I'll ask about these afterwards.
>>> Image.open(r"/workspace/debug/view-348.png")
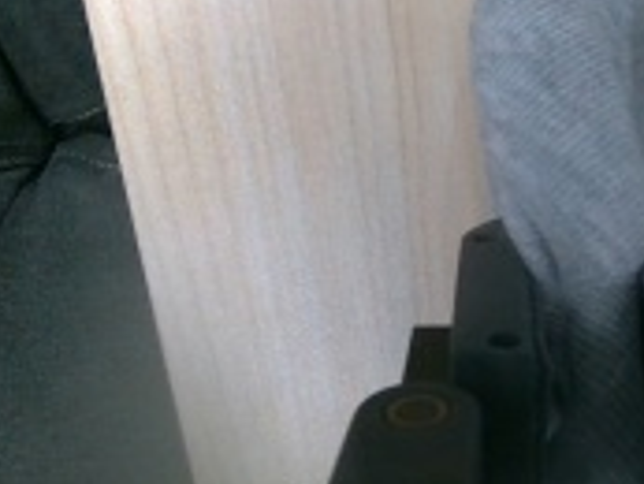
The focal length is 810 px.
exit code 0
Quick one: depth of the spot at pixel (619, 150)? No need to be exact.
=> 9 centimeters
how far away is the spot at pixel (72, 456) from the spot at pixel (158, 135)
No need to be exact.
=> 16 centimeters
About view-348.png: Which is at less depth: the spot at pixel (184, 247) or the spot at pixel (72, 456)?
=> the spot at pixel (184, 247)
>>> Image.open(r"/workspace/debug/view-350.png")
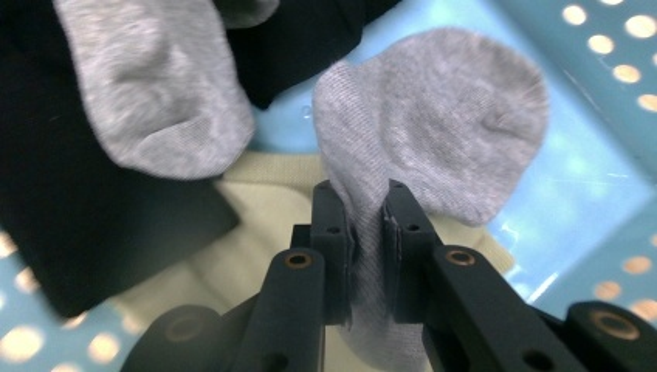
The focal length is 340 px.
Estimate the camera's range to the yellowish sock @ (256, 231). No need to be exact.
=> 14 centimeters
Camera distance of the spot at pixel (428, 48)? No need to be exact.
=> 12 centimeters
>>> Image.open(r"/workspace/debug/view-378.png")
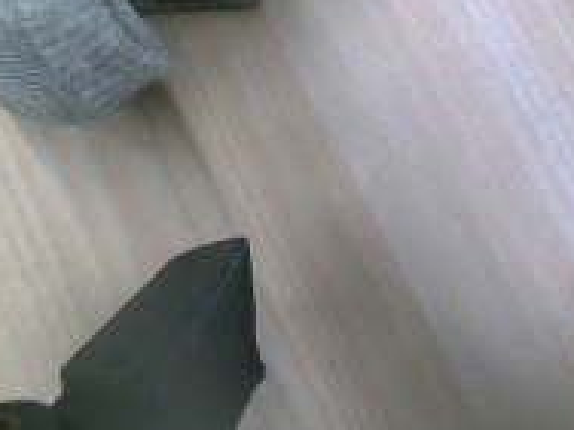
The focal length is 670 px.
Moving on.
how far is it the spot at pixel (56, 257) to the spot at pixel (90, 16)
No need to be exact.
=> 5 centimeters
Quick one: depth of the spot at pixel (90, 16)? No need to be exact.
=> 10 centimeters
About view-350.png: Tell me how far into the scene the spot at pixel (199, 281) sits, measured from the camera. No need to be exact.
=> 14 centimeters
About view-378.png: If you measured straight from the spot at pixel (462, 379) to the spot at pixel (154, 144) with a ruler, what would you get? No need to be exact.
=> 7 centimeters
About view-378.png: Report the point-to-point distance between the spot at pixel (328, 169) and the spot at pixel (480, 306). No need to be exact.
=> 4 centimeters
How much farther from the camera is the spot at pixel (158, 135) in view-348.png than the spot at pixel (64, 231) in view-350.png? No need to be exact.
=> 5 centimeters
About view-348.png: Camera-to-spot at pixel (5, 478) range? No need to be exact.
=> 29 centimeters
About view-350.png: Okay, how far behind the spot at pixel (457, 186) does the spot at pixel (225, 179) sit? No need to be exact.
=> 2 centimeters
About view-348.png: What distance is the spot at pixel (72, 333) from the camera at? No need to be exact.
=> 29 centimeters
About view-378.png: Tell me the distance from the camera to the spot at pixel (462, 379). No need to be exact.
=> 11 centimeters
